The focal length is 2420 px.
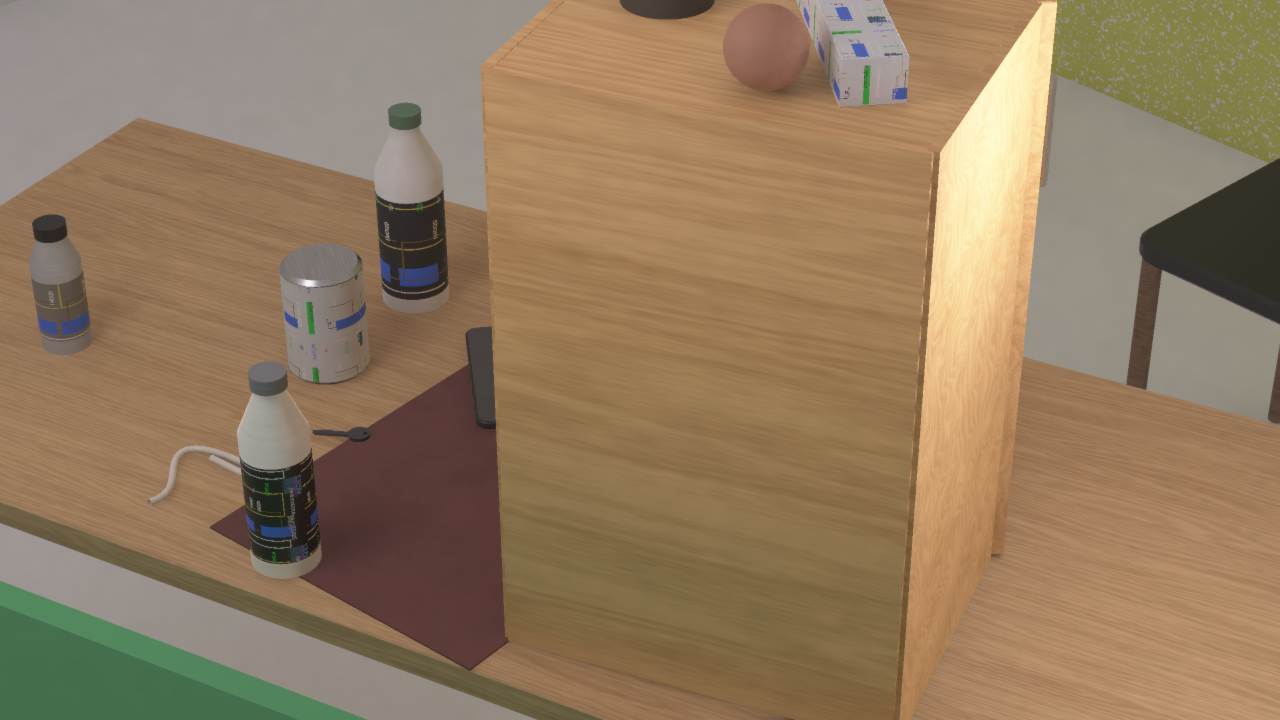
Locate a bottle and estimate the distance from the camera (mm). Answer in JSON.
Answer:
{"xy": [278, 477], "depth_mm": 1896}

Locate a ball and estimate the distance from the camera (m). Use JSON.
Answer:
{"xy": [766, 47], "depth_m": 1.551}

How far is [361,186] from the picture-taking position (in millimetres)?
2508

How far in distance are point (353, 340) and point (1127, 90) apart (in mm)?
2669

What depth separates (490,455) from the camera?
209.5 cm

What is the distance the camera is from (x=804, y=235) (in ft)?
5.192

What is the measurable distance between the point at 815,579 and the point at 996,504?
0.893 feet

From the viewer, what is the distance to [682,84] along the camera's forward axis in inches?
62.90

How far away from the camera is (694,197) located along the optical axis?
1602 mm

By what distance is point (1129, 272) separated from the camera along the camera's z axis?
13.183 feet

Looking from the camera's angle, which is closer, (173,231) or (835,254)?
(835,254)

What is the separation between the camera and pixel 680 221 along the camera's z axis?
5.303ft

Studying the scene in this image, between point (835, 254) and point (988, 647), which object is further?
point (988, 647)

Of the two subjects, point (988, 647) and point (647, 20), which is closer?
point (647, 20)

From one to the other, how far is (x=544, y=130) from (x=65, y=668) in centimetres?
47.3

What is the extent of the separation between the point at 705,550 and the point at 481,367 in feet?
1.640

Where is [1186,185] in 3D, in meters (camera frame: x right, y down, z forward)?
(0.966, -0.308, 4.270)

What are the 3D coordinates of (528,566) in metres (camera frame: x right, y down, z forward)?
(-0.085, 0.157, 1.834)

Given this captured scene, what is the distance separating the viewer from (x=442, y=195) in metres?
2.256
